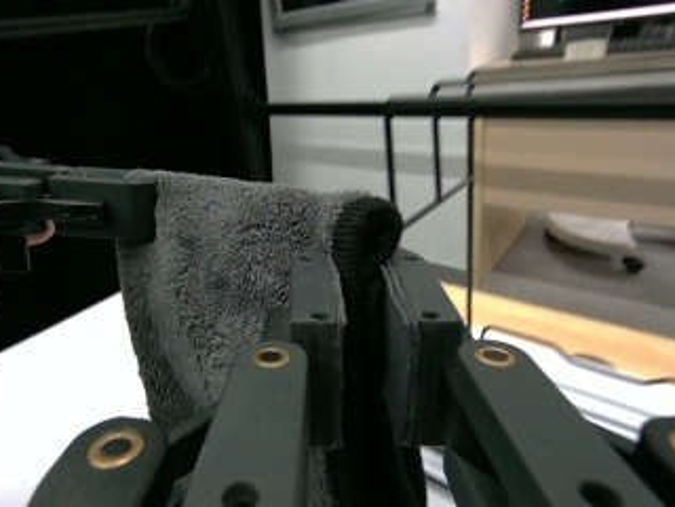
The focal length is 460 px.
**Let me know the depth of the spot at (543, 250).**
6.1 ft

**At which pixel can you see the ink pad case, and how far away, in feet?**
ink pad case not visible

